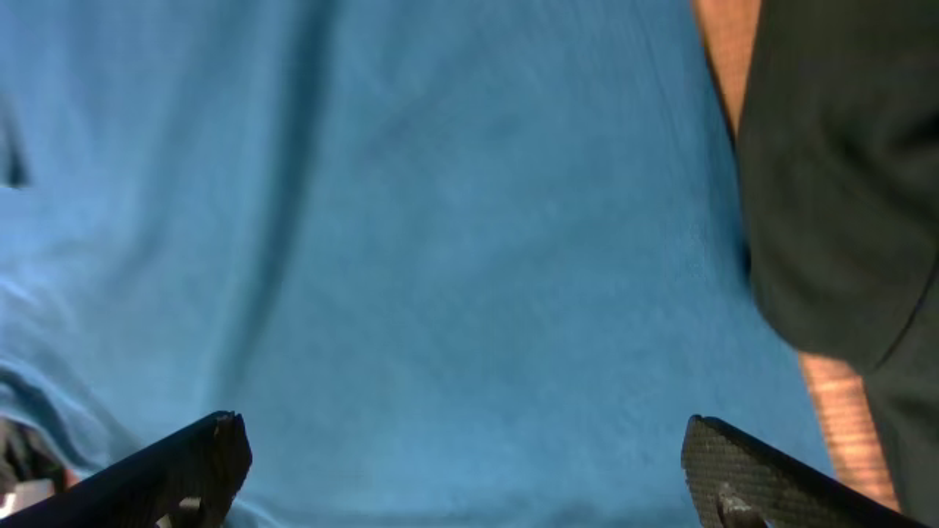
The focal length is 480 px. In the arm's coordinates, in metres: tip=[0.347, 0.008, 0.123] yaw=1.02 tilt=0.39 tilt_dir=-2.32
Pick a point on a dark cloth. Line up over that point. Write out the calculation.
Dark cloth: at (839, 122)
Going straight down, the gripper lands at: (580, 243)
Offset right in the image: about 0.077 m
Offset up in the image: about 0.056 m
Image right, in the arm's axes = (cos(yaw), sin(yaw)) = (cos(1.02), sin(1.02)) = (0.523, 0.852)
Image up, in the arm's axes = (-sin(yaw), cos(yaw)) = (-0.852, 0.523)
Move = offset right * image right + offset up * image up = 0.077 * (0.523, 0.852) + 0.056 * (-0.852, 0.523) = (-0.007, 0.095) m
Goal = tip + move = (0.347, 0.008) + (-0.007, 0.095) = (0.340, 0.103) m
Length of the move = sqrt((-0.007)^2 + 0.095^2) = 0.095 m
Lined up to begin with (within 0.02 m)? 0.095 >= 0.02, so no
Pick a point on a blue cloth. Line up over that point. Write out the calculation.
Blue cloth: at (370, 220)
Going straight down, the gripper lands at: (580, 243)
Offset right in the image: about -0.112 m
Offset up in the image: about -0.002 m
Image right, in the arm's axes = (cos(yaw), sin(yaw)) = (cos(1.02), sin(1.02)) = (0.523, 0.852)
Image up, in the arm's axes = (-sin(yaw), cos(yaw)) = (-0.852, 0.523)
Move = offset right * image right + offset up * image up = -0.112 * (0.523, 0.852) + (-0.002) * (-0.852, 0.523) = (-0.057, -0.096) m
Goal = tip + move = (0.347, 0.008) + (-0.057, -0.096) = (0.290, -0.088) m
Length of the move = sqrt((-0.057)^2 + (-0.096)^2) = 0.112 m
Lined up to begin with (within 0.02 m)? 0.112 >= 0.02, so no
